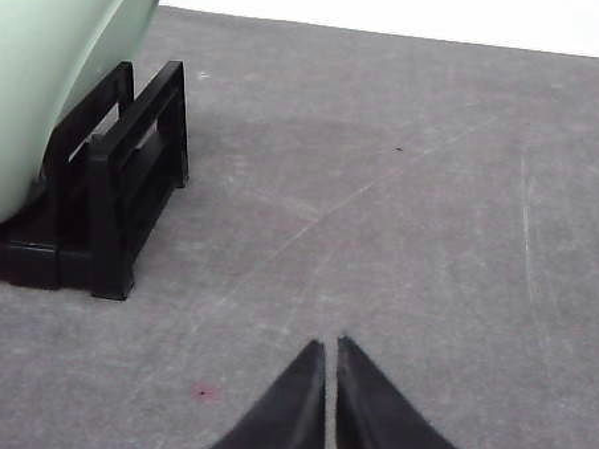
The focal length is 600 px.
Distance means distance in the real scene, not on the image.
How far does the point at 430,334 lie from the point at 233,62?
14.51 inches

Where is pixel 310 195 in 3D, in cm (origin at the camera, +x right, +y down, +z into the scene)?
(0.7, -1.9, 38.7)

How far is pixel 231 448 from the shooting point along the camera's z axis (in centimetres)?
8.2

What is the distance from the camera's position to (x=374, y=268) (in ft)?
1.084

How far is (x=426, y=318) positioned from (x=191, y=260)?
12.7 cm

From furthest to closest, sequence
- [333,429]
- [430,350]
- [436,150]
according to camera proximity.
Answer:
[436,150] → [430,350] → [333,429]

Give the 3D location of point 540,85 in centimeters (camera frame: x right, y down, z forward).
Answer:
(24.2, -14.0, 59.3)

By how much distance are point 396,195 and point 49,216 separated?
0.211 meters

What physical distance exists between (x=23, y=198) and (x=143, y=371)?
0.295ft

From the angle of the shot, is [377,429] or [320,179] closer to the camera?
[377,429]

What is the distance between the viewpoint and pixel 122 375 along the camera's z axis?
0.259 meters

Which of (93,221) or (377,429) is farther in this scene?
(93,221)

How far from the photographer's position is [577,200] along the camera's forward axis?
40.9 cm

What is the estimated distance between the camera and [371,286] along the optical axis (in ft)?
1.042

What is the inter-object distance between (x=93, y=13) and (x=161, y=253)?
0.456 feet

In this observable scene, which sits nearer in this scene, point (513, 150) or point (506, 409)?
point (506, 409)

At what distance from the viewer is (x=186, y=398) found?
0.252m

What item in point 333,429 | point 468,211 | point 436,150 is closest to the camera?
point 333,429

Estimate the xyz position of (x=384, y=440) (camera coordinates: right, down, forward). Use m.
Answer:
(0.012, 0.030, 0.083)

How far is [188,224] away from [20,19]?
0.541ft

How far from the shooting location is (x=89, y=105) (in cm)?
28.1

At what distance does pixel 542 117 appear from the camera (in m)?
0.527

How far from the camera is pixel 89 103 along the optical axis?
0.282 meters
